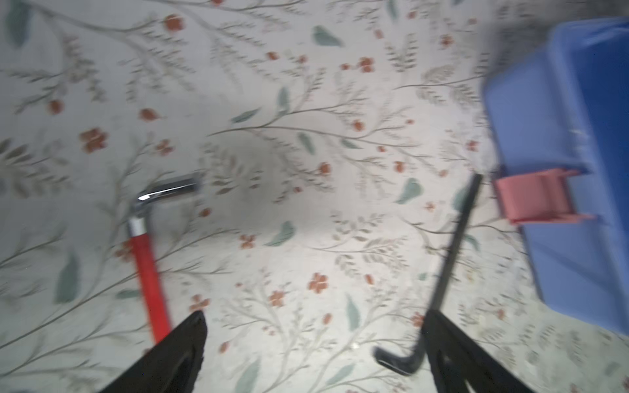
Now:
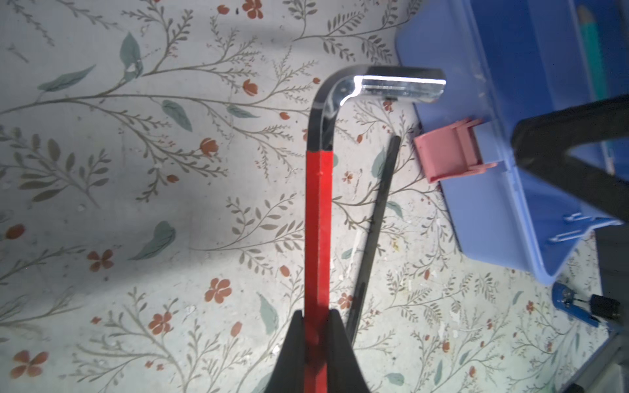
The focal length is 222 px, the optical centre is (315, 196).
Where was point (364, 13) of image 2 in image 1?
[457, 65]
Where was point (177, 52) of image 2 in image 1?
[311, 98]
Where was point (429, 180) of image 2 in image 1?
[511, 221]
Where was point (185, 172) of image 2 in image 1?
[307, 185]
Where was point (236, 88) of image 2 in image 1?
[348, 126]
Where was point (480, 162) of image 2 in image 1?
[572, 212]
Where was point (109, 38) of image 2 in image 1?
[272, 89]
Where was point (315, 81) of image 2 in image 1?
[408, 121]
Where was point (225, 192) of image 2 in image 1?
[331, 205]
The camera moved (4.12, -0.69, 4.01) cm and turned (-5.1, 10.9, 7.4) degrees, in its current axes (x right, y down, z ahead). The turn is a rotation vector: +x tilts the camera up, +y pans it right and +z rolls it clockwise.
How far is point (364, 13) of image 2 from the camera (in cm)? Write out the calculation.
Same point in image 1: (457, 65)
Lens distortion: small, but non-square pixels can throw off triangulation
Depth by eye ≈ 21.8 cm
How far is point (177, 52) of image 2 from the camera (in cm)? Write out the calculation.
Same point in image 1: (311, 98)
Lens distortion: small, but non-square pixels can throw off triangulation
Depth by eye ≈ 15.0 cm
